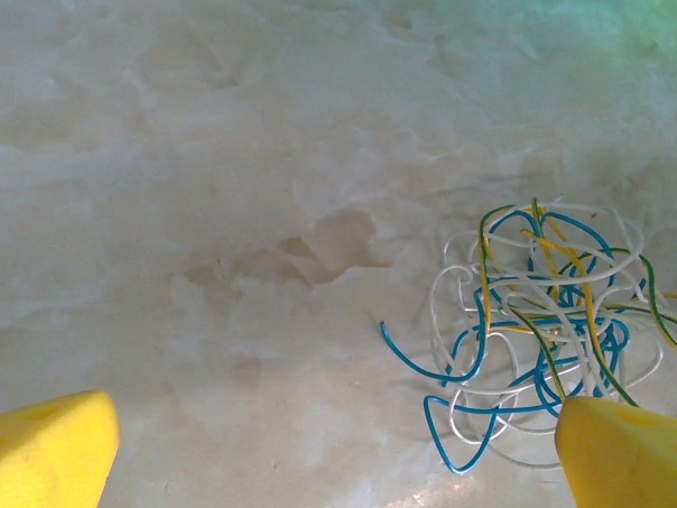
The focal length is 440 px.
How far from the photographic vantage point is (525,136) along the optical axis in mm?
211

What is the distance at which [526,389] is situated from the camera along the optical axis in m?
0.193

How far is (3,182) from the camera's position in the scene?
14.5cm

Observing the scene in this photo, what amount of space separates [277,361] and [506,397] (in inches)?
3.93

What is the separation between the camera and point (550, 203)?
0.690 feet

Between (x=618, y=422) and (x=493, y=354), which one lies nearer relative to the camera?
(x=618, y=422)

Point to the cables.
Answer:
[553,320]

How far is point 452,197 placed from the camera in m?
0.195

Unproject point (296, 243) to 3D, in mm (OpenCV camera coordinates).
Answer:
(-16, -4, 171)

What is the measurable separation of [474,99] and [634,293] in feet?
0.404

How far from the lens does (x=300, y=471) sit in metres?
0.160

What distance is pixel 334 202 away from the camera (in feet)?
0.585

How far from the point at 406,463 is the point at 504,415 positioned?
0.160ft

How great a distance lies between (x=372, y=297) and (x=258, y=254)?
4.9 cm

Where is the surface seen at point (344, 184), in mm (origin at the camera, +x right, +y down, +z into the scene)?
(2, -28, 181)

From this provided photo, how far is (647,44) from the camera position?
245 millimetres

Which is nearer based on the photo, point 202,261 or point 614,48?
point 202,261

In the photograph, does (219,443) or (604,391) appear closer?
(219,443)
